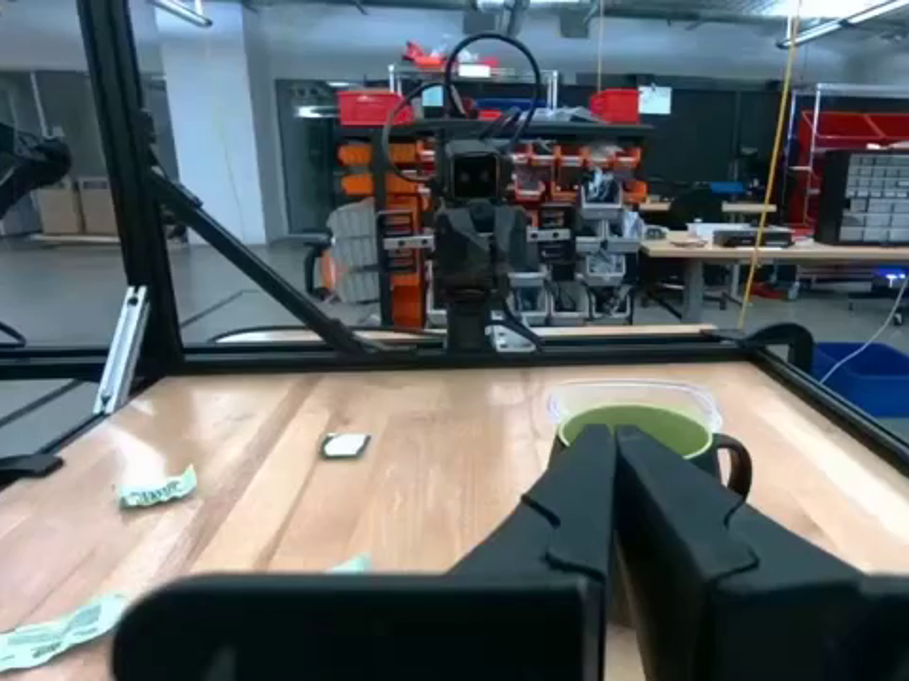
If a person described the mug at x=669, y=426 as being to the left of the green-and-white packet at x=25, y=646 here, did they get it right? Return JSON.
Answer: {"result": "no"}
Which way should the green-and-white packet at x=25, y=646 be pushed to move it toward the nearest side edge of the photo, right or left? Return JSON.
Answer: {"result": "left"}
